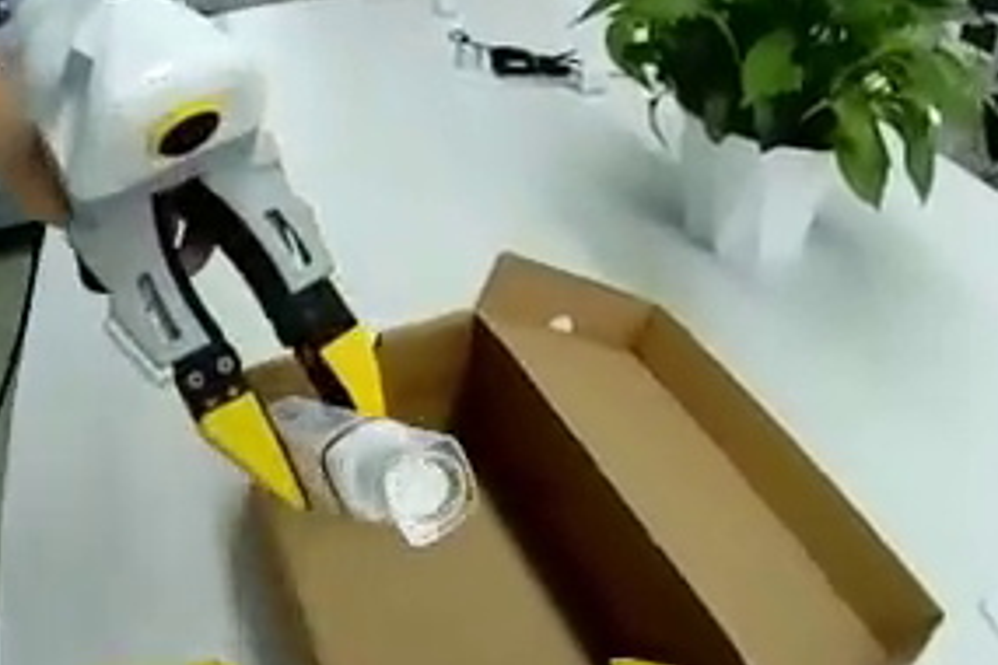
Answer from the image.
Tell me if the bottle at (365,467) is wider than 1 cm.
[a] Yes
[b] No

a

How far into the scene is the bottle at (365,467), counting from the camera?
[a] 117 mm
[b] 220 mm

b

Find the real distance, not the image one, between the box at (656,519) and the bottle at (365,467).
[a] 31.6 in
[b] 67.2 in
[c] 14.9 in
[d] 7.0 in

d

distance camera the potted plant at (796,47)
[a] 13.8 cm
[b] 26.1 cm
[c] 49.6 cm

c

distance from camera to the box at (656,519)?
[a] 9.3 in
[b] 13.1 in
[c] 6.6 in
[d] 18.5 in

b

